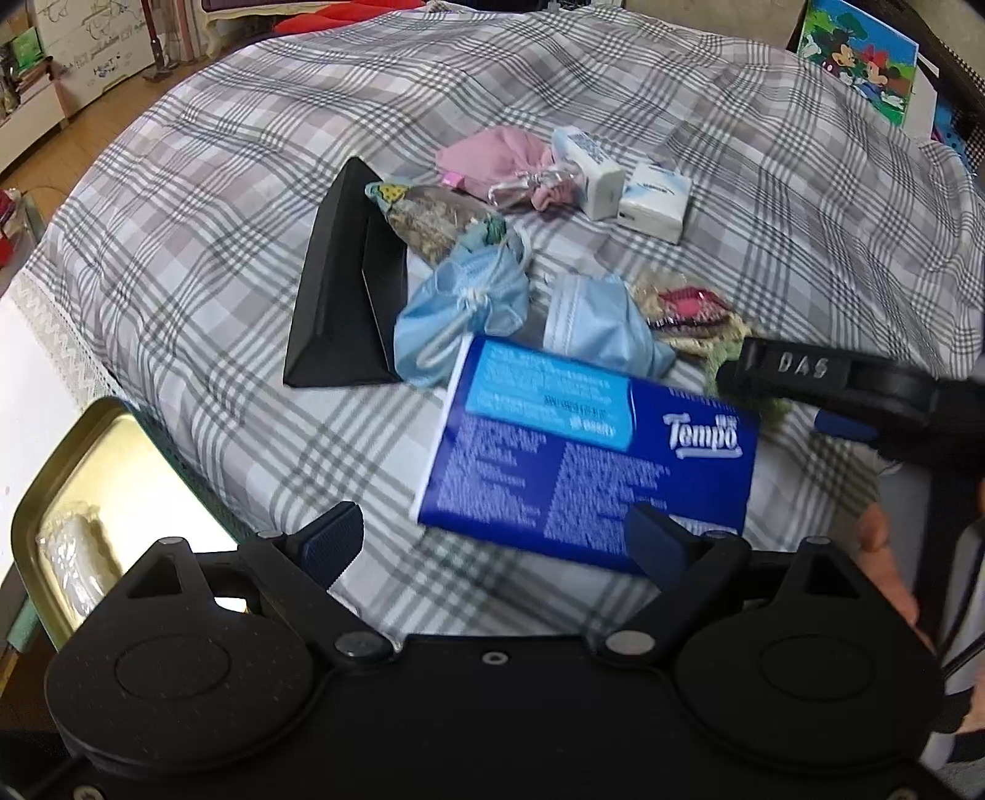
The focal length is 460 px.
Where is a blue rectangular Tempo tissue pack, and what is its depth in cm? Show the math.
Pixel: (590, 448)
Edges: (569, 561), (617, 374)
Span in the image = sqrt((617 - 569)^2 + (561 - 374)^2) = 193 px
Physical span ≈ 8.9 cm
Distance from the camera = focal length * physical span / span in the image = 460 * 8.9 / 193 = 21.2 cm
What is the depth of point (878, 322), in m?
0.346
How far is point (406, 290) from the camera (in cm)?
30.1
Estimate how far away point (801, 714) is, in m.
0.039
